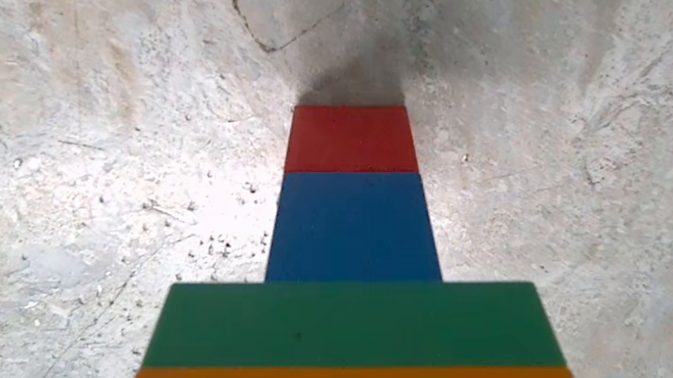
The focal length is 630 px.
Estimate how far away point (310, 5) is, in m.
0.17
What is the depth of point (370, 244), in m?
0.12
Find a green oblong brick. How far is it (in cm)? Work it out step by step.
Location: (222, 323)
Endpoints: (157, 325), (549, 325)
Apparent span = 549 - 157 = 392 px
Physical span ~ 6.2 cm
Depth = focal length * physical span / apparent span = 630 * 6.2 / 392 = 10.0 cm
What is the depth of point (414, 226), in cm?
12.9
